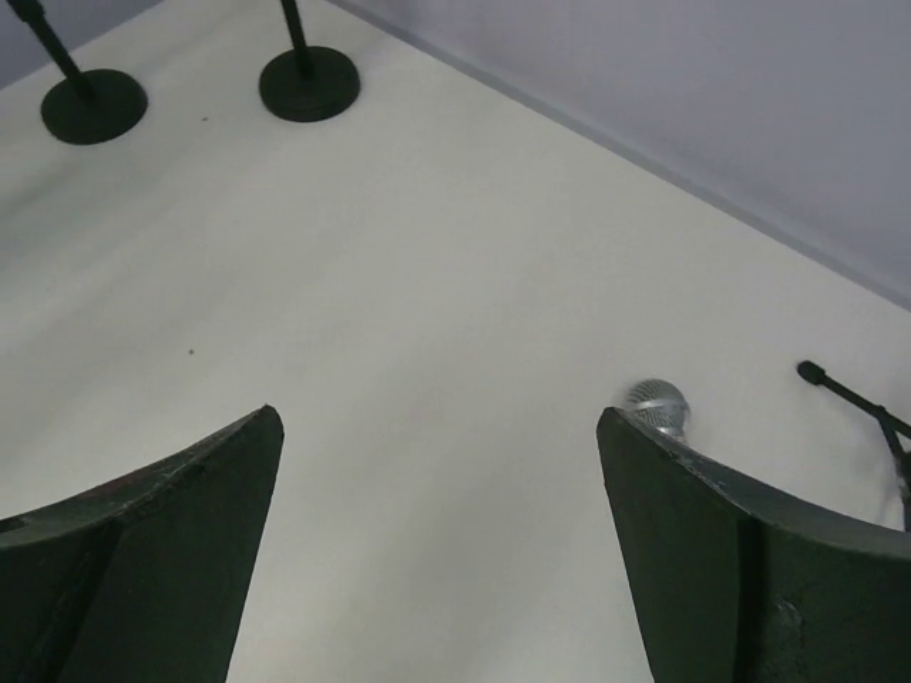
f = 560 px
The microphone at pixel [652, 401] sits 297 mm from the gripper's fingertips.
